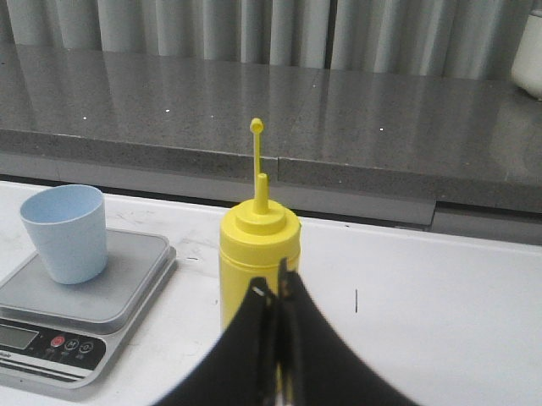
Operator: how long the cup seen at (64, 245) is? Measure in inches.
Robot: 3.9 in
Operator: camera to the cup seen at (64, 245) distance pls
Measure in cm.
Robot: 39.5 cm
